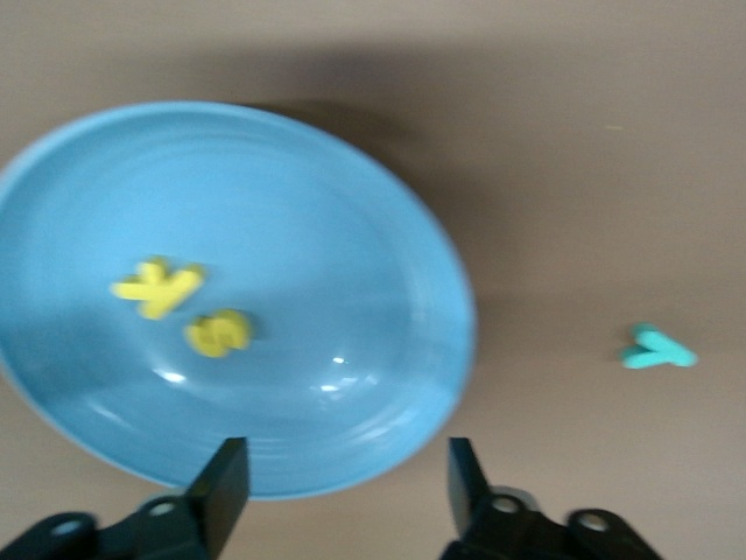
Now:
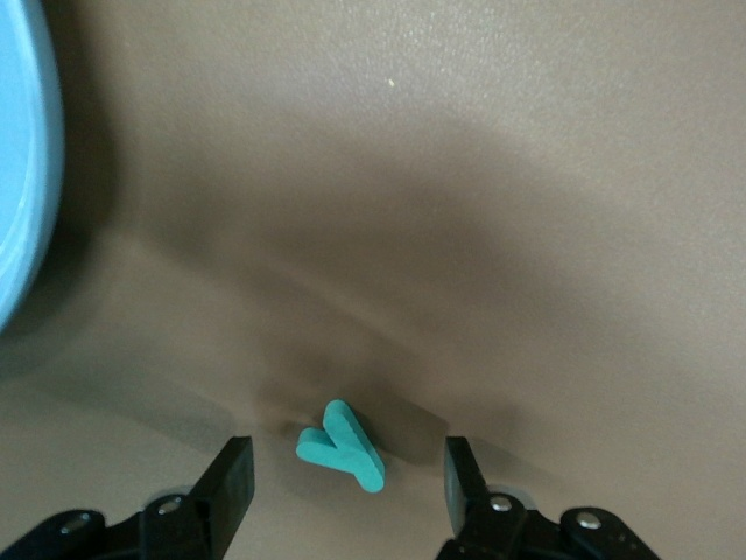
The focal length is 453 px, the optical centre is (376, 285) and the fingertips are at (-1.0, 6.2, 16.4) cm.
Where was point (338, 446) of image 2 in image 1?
[656, 349]
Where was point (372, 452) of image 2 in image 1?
[680, 342]
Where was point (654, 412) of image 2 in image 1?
out of view
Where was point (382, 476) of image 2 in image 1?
[695, 353]
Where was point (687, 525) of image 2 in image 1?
out of view
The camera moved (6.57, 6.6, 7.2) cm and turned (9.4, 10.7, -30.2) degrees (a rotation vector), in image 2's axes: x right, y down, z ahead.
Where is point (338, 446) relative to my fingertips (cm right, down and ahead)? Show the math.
Same point in image 1: (656, 349)
Lens distortion: small
Corrected for the turn = (656, 349) rotated by (-9.4, -10.7, 30.2) degrees = (481, 526)
Disparity in x = 481 − 338 = 143 px
Pixels from centre = 481 − 376 = 105 px
Depth = (focal length × move right − pixels from centre × move ahead) / disparity = (453 × 6.57 − 105 × 7.2) / 143 = (2976.21 − 756) / 143 = 2220.21 / 143 = 15.5 cm
Right of the camera = (x − centre x) × depth / focal length = (338 − 376) × 15.5 / 453 = -1.3 cm
Down from the camera = (y − centre y) × depth / focal length = (446 − 285) × 15.5 / 453 = 5.5 cm
From the fingertips = (right, down, depth) − fingertips = (-1.3, 5.5, 15.5) − (-1.0, 6.2, 16.4) = (-0.3, -0.7, -0.9) cm
Would the fingertips close on that exact spot? yes
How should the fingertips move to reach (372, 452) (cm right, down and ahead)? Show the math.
Same point in image 1: (680, 342)
Lens distortion: small
Corrected for the turn = (680, 342) rotated by (-9.4, -10.7, 30.2) degrees = (503, 529)
Disparity in x = 503 − 372 = 131 px
Pixels from centre = 503 − 376 = 127 px
Depth = (focal length × move right − pixels from centre × move ahead) / disparity = (453 × 6.57 − 127 × 7.2) / 131 = (2976.21 − 914.4) / 131 = 2061.81 / 131 = 15.7 cm
Right of the camera = (x − centre x) × depth / focal length = (372 − 376) × 15.7 / 453 = -0.1 cm
Down from the camera = (y − centre y) × depth / focal length = (452 − 285) × 15.7 / 453 = 5.8 cm
From the fingertips = (right, down, depth) − fingertips = (-0.1, 5.8, 15.7) − (-1.0, 6.2, 16.4) = (0.9, -0.4, -0.7) cm
Would the fingertips close on that exact spot? yes
